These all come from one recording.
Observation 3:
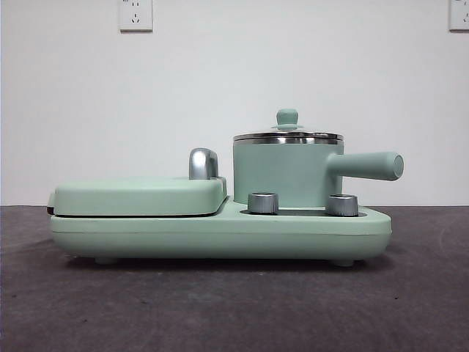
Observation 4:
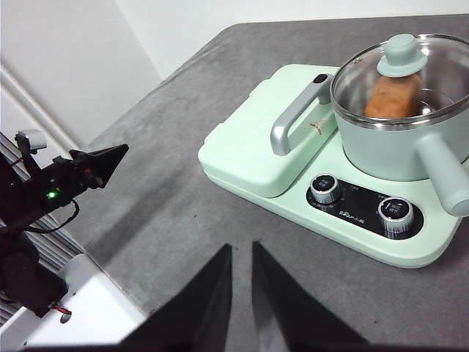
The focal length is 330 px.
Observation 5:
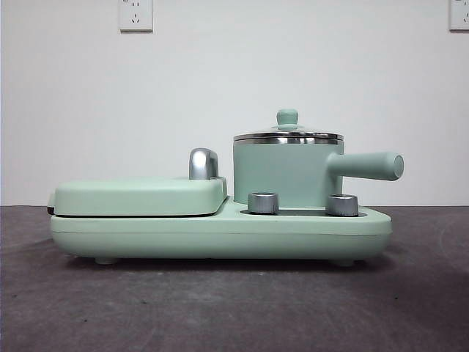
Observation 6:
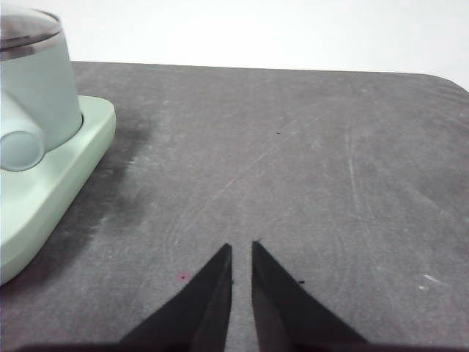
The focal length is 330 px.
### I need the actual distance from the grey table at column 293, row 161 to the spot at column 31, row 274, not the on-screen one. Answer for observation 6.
About 0.279 m

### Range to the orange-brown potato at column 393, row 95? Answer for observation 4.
About 0.360 m

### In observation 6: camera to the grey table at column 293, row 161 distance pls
About 0.393 m

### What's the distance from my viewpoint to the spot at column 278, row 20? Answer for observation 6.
About 0.634 m

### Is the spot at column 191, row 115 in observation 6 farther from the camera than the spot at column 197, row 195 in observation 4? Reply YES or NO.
NO

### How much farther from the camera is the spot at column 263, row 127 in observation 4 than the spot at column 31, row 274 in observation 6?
0.242 m

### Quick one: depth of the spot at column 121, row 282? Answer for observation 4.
About 0.510 m

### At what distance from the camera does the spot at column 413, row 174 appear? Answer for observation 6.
About 0.379 m

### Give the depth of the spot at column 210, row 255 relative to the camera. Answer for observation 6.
About 0.270 m

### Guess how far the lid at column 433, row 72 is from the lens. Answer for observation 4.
About 0.382 m

